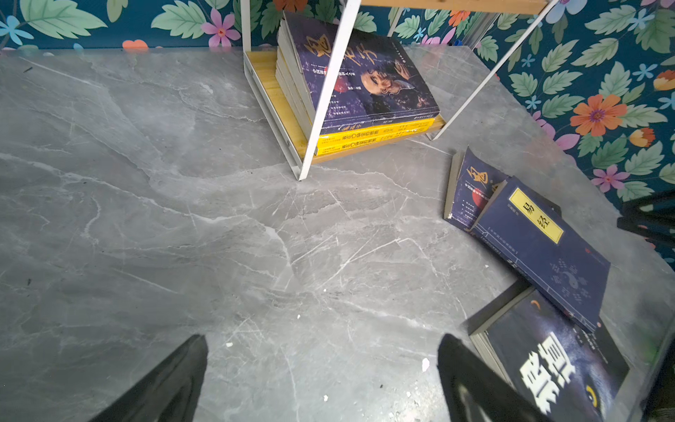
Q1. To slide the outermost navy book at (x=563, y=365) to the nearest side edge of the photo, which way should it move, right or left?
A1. Right

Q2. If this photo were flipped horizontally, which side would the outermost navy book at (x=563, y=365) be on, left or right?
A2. Left

